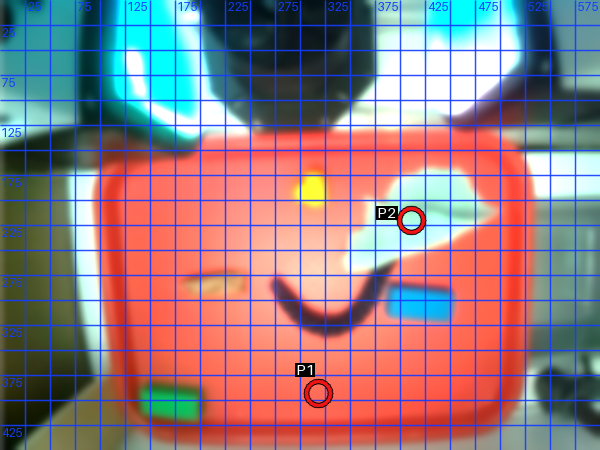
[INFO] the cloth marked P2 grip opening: 7.4 centimetres.
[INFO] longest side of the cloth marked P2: 13.4 centimetres.
